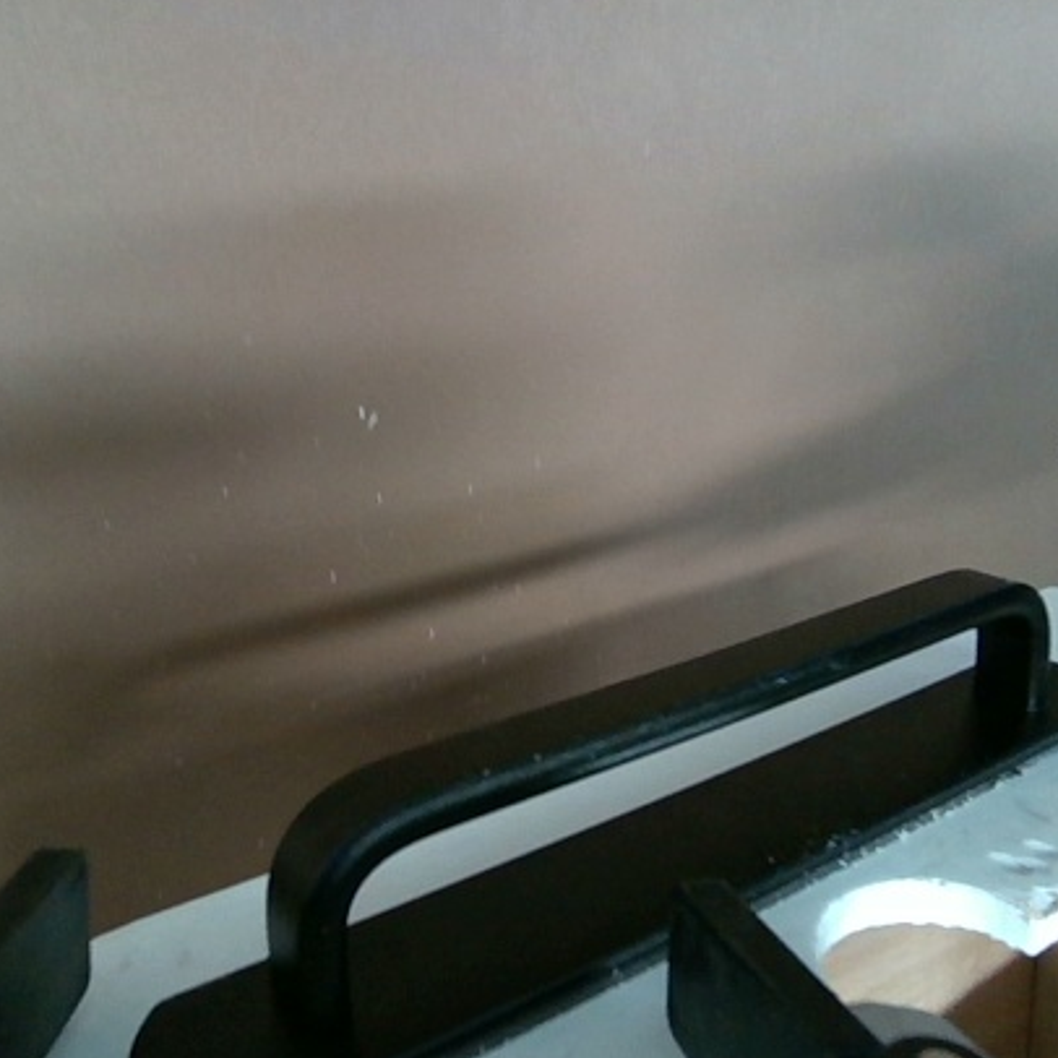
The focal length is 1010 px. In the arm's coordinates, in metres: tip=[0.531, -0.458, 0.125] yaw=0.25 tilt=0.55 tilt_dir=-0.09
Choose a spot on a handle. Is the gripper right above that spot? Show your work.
Handle: at (386, 806)
Spot straight below the gripper: (387, 875)
Offset right in the image ≈ -0.006 m
Offset up in the image ≈ 0.022 m
Image right, in the arm's axes = (cos(yaw), sin(yaw)) = (cos(0.25), sin(0.25)) = (0.969, 0.247)
Image up, in the arm's axes = (-sin(yaw), cos(yaw)) = (-0.247, 0.969)
Move = offset right × image right + offset up × image up = -0.006 × (0.969, 0.247) + 0.022 × (-0.247, 0.969) = (-0.011, 0.020) m
Goal = tip + move = (0.531, -0.458) + (-0.011, 0.020) = (0.520, -0.438) m
Distance to move = √((-0.011)² + 0.020²) = 0.023 m
Lined up (within 0.02 m)? 0.023 ≥ 0.02, so no
